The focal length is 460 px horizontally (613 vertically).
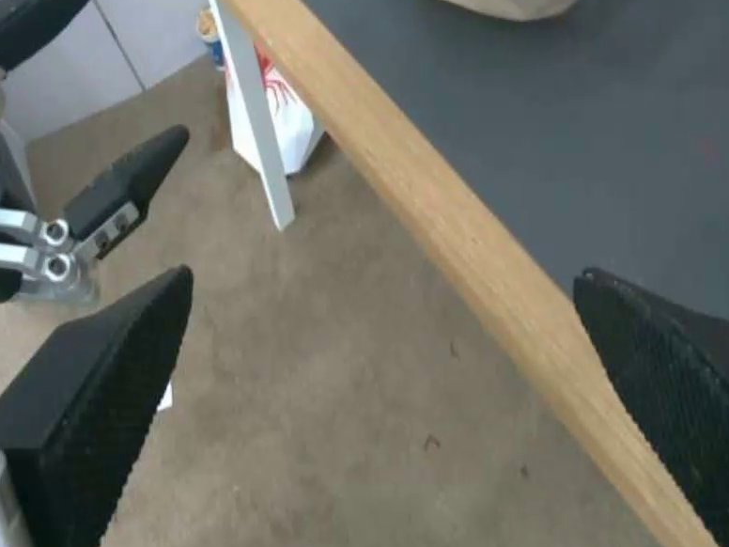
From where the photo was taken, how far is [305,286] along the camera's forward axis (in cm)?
119.3

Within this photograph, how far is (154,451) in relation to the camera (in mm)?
1100

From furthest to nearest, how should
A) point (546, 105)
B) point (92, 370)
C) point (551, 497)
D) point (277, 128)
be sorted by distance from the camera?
point (277, 128), point (551, 497), point (546, 105), point (92, 370)

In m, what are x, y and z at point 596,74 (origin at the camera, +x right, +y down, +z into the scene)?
(0.163, -0.105, 0.328)

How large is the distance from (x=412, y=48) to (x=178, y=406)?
1005 mm

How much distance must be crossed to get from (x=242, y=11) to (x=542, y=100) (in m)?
0.25

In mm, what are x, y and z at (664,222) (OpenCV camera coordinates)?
(184, -23, 285)

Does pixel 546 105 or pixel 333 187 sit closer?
pixel 546 105

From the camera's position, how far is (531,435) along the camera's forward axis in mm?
1021

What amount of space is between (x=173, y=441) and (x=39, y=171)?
0.84 metres

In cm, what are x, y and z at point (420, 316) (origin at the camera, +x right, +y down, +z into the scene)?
(13.7, 7.9, 113.5)

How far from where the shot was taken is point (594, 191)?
29.7 centimetres

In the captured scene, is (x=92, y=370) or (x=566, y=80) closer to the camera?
(x=92, y=370)

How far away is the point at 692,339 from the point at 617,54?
0.30 metres

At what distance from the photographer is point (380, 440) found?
3.453 feet

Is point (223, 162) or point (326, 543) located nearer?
point (326, 543)

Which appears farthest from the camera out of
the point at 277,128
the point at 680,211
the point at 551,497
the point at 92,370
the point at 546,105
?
the point at 277,128

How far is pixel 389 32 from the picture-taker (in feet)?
1.19

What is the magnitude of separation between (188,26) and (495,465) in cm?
130.1

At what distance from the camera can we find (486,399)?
1.06m

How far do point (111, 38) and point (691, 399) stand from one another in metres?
1.55

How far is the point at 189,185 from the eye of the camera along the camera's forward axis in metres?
1.34

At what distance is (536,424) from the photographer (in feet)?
3.37
